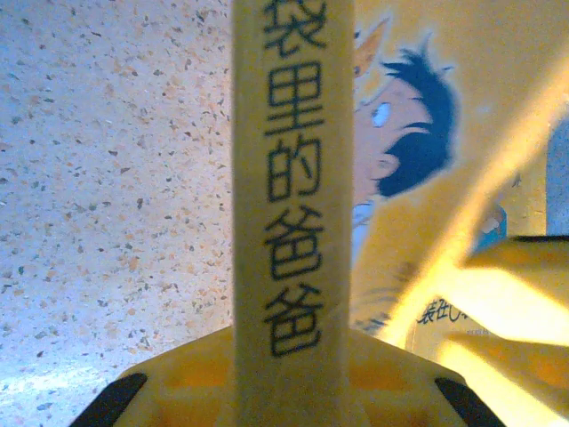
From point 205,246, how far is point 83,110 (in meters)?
0.07

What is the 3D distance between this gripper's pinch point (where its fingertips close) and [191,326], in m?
0.08

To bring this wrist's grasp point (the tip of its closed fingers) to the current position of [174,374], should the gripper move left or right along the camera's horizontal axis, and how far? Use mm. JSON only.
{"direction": "left", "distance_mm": 22}

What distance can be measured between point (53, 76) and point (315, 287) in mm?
126

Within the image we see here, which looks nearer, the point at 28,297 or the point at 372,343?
the point at 372,343

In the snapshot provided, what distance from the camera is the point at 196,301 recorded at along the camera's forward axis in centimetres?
15.5

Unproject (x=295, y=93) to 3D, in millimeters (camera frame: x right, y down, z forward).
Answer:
(2, -17, 49)

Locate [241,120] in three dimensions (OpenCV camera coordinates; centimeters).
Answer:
(-0.6, -1.3, 4.9)

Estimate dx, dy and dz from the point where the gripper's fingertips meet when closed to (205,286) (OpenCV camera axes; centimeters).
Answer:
(-3.7, -0.1, 6.4)

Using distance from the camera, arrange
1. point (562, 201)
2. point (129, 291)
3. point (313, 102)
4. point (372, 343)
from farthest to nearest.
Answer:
point (562, 201) > point (129, 291) > point (372, 343) > point (313, 102)

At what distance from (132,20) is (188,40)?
0.02 meters

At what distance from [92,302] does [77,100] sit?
0.08 meters

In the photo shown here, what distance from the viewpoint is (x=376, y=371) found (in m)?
0.07

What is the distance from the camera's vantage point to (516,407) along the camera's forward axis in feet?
0.29

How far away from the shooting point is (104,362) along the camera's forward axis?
136mm

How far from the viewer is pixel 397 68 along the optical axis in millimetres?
103

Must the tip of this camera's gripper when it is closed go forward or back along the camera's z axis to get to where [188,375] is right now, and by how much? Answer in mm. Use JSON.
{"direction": "back", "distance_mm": 25}

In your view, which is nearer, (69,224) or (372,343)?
(372,343)

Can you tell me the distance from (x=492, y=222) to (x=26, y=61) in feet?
0.93

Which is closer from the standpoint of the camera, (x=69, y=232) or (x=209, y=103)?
(x=69, y=232)

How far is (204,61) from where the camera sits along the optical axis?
150 millimetres

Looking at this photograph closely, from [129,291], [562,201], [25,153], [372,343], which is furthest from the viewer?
[562,201]

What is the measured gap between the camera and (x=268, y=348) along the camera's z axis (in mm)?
51

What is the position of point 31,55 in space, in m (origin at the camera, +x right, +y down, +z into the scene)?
(-0.087, -0.054, 0.118)

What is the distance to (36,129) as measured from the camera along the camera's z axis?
0.12 metres

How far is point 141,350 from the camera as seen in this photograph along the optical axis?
0.14 metres
